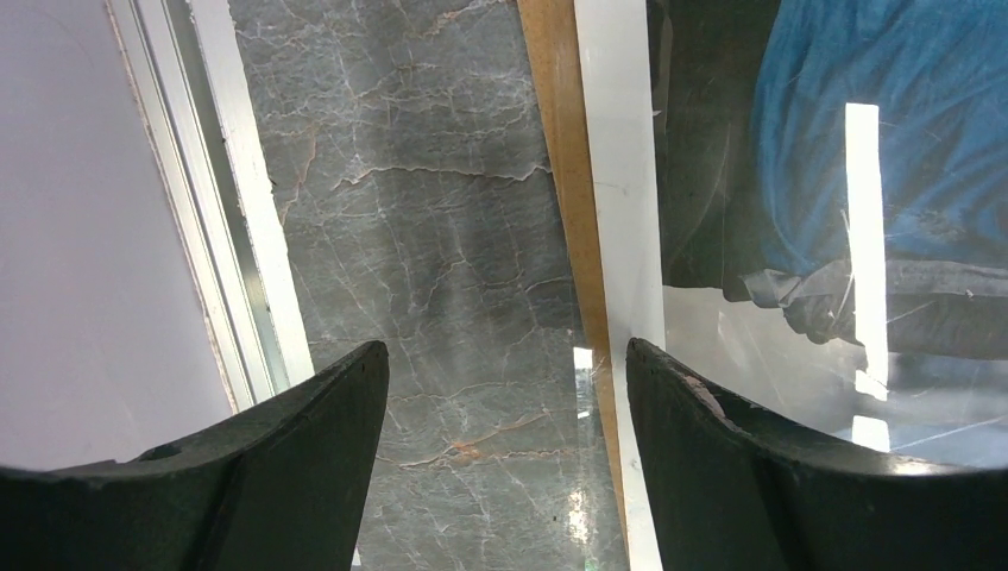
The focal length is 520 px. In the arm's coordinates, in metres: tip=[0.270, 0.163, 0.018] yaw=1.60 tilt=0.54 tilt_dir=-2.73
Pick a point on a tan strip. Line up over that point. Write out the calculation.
Tan strip: pixel (579, 208)
Where the gripper would land: (513, 333)
Offset right in the image ≈ 0.019 m
Offset up in the image ≈ 0.040 m
Image right, in the arm's axes = (cos(yaw), sin(yaw)) = (cos(1.60), sin(1.60)) = (-0.029, 1.000)
Image up, in the arm's axes = (-sin(yaw), cos(yaw)) = (-1.000, -0.029)
Move = offset right × image right + offset up × image up = 0.019 × (-0.029, 1.000) + 0.040 × (-1.000, -0.029) = (-0.041, 0.018) m
New position = tip + move = (0.270, 0.163) + (-0.041, 0.018) = (0.229, 0.181) m
Distance to move = √((-0.041)² + 0.018²) = 0.045 m
Lined up to begin with (within 0.02 m)? 0.045 ≥ 0.02, so no
